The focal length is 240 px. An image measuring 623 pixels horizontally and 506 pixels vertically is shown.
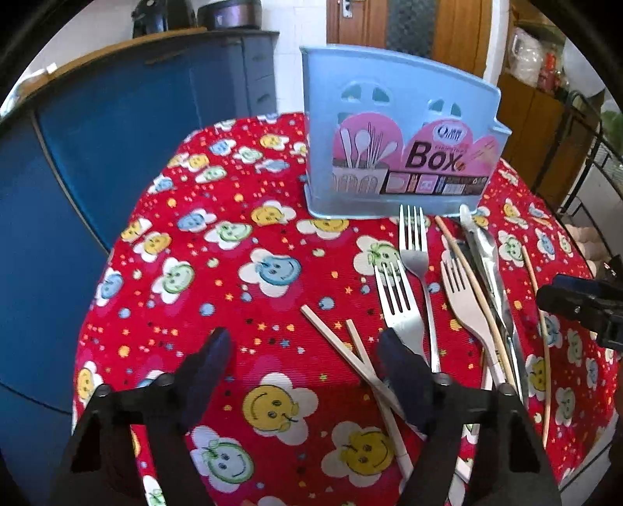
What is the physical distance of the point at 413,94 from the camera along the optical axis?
115mm

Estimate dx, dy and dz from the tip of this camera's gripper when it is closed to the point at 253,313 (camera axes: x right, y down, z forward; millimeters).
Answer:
(-32, -6, 12)

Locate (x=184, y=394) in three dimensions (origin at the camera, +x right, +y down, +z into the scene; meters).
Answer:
(-0.040, 0.042, 0.063)

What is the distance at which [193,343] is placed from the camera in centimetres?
13.0

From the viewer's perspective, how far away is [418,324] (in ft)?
0.446

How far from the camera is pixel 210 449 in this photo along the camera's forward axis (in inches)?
3.67

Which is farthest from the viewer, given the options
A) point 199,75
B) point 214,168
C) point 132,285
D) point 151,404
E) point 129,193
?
point 199,75

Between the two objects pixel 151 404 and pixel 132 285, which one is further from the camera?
pixel 132 285

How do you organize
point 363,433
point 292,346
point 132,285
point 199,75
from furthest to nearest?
1. point 199,75
2. point 132,285
3. point 292,346
4. point 363,433

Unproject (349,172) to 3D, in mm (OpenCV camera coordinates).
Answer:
(32, -70, 168)

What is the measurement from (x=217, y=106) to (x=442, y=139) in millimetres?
820

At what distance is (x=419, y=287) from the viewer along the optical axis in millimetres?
150

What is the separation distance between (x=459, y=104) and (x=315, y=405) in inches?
8.47

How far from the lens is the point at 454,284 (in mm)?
144

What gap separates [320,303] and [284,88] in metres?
1.439

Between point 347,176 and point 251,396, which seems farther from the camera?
point 347,176

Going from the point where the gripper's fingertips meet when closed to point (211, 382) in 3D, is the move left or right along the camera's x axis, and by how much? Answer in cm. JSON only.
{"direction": "left", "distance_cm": 3.8}

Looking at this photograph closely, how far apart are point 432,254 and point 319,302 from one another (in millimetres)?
95

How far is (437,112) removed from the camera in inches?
4.86

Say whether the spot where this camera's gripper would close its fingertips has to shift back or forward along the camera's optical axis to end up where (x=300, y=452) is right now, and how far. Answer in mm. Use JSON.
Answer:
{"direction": "back", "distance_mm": 35}

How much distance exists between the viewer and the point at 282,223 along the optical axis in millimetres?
190

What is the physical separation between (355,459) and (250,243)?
15.6 cm

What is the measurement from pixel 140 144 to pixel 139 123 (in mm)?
54

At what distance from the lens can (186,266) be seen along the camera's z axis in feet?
0.535

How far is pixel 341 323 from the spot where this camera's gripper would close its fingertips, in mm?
23

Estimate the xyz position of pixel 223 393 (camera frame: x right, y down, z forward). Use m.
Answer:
(-0.046, 0.070, 0.113)

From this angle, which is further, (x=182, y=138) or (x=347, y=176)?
(x=182, y=138)
